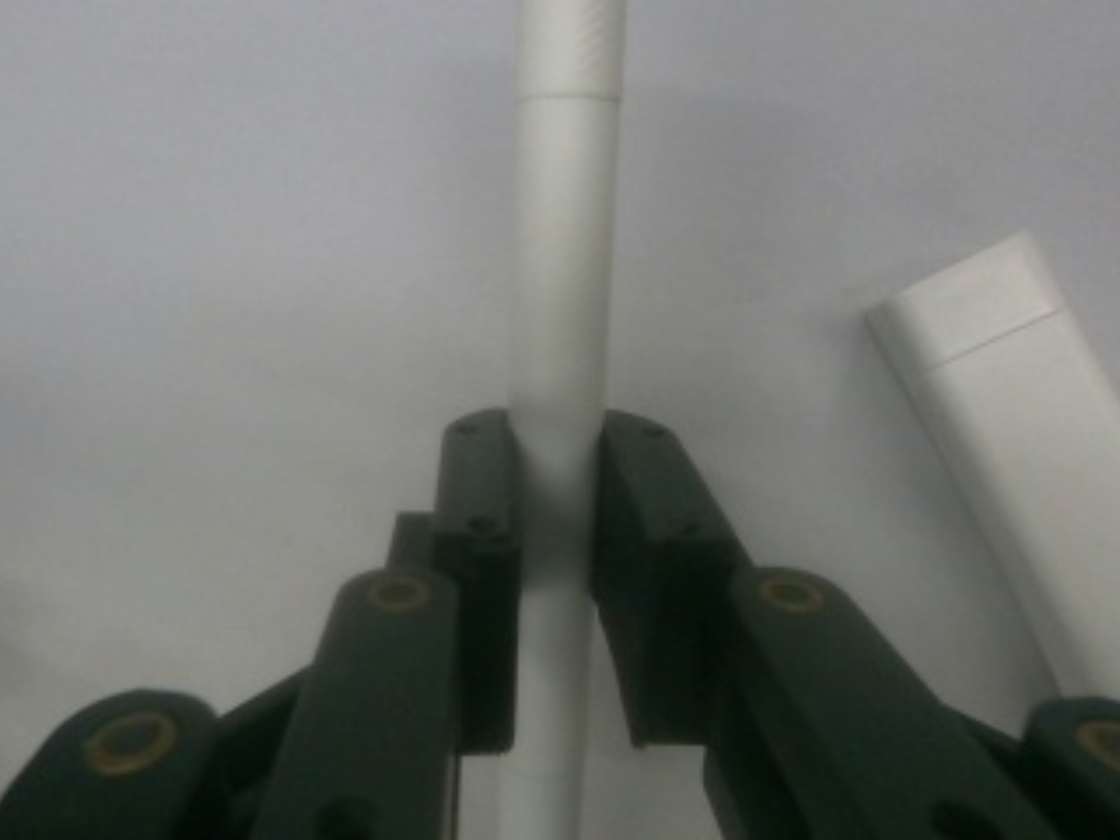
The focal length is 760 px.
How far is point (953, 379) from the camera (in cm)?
10.5
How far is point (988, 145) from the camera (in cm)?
11.9
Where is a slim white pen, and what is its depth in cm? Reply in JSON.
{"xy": [561, 225], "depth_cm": 8.2}
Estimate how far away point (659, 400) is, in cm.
13.7
